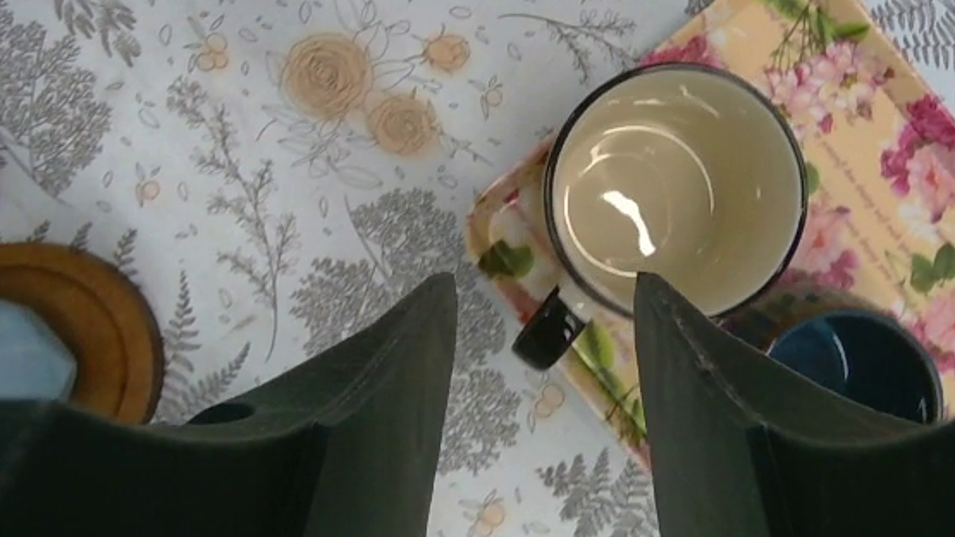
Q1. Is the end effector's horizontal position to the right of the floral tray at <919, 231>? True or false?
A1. False

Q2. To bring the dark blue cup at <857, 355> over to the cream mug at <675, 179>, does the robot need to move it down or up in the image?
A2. up

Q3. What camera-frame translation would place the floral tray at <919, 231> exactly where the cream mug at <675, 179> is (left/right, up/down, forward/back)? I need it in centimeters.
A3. left by 12.0, then up by 2.4, then back by 1.1

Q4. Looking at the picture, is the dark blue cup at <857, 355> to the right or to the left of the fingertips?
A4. right

